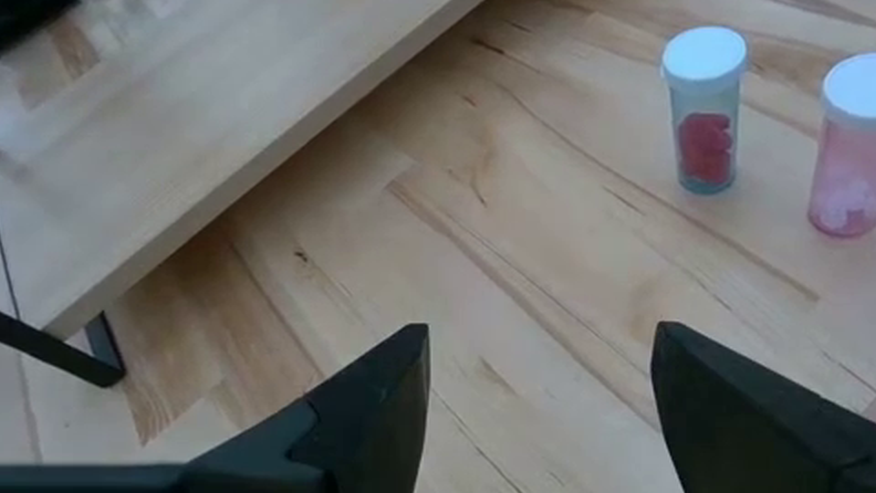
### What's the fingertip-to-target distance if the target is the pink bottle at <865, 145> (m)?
0.130 m

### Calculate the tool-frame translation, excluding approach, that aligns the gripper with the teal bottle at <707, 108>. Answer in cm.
6.3 cm to the right, 2.8 cm up

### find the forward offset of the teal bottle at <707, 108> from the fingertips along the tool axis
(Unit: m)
0.110 m

